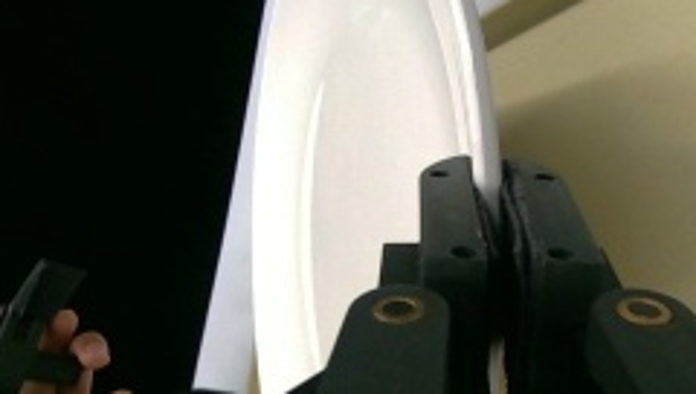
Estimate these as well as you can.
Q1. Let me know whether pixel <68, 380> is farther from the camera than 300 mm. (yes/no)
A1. yes

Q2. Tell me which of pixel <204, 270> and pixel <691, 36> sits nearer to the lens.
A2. pixel <691, 36>

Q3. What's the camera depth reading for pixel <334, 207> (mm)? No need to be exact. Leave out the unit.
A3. 230

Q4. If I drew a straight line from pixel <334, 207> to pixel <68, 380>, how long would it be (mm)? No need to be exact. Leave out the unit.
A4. 261

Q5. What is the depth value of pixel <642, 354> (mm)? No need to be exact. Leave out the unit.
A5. 59

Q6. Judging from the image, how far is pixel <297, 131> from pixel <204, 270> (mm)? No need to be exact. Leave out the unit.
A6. 1129

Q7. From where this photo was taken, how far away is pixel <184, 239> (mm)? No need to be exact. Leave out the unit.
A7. 1321

